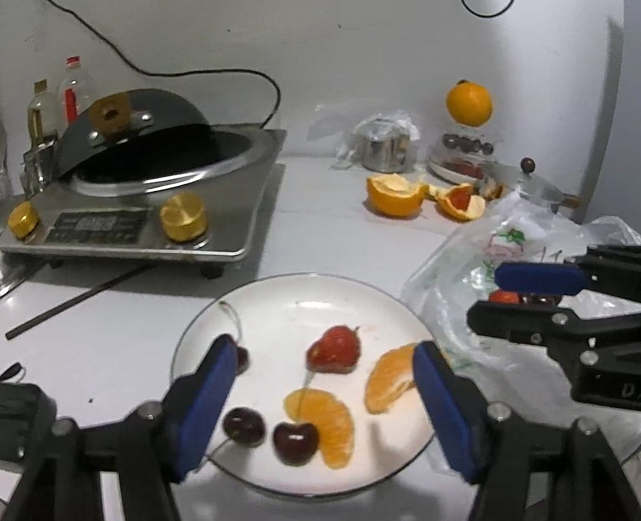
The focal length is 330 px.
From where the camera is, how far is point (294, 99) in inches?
24.56

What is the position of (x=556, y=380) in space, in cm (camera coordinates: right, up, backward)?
(21.4, -10.8, -22.3)

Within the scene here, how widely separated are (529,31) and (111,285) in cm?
98.4

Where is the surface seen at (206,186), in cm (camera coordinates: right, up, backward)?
(-11.9, 7.8, -32.0)

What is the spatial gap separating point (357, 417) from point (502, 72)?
0.807 meters

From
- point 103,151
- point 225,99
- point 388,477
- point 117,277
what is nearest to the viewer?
point 388,477

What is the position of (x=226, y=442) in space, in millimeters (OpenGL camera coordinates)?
(-56, -108, -167)

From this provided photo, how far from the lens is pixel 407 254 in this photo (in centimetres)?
38.2

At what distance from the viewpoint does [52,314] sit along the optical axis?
0.818ft

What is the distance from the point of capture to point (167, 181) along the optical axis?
1.024 ft

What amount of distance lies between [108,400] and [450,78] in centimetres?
80.7

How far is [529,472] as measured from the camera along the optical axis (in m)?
0.049

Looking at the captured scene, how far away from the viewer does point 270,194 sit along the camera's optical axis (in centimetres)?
50.6

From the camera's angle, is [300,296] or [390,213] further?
[390,213]

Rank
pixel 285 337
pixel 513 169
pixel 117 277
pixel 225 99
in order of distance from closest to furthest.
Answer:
1. pixel 285 337
2. pixel 117 277
3. pixel 513 169
4. pixel 225 99

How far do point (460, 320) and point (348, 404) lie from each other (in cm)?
14.6

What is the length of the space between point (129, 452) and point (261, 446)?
0.133m

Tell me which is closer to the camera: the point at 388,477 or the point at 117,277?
the point at 388,477

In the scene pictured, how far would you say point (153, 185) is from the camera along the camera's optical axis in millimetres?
307

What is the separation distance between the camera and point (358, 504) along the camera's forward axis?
15.1cm

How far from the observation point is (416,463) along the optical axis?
0.173 m

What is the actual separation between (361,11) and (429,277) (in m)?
0.579

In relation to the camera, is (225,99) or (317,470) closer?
(317,470)
